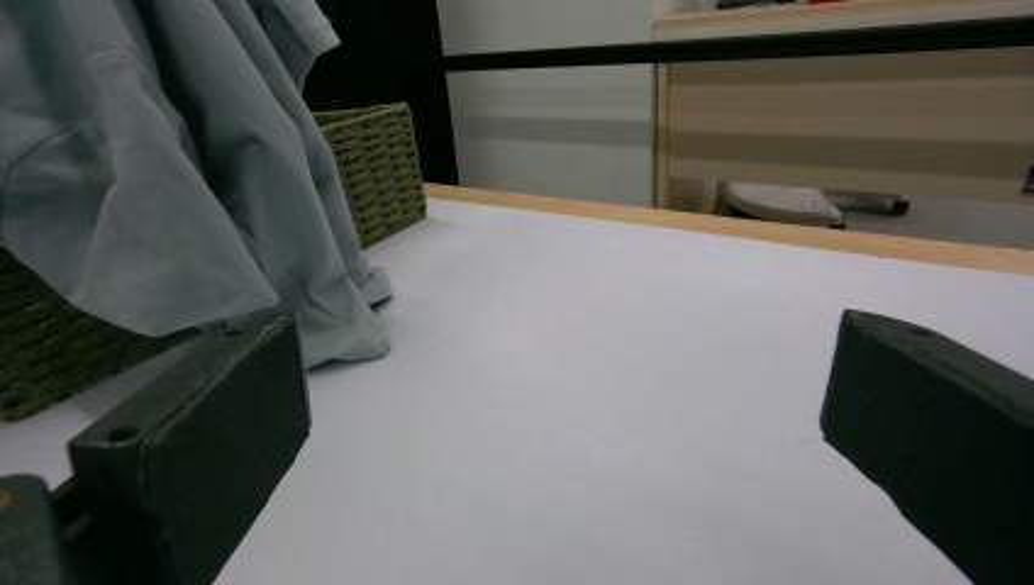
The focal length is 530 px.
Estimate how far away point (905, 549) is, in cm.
19.4
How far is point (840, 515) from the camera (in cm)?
20.9
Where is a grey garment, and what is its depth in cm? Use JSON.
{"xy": [174, 213], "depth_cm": 26.3}
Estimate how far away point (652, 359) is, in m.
0.313
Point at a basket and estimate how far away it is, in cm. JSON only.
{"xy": [367, 132], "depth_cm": 49.1}
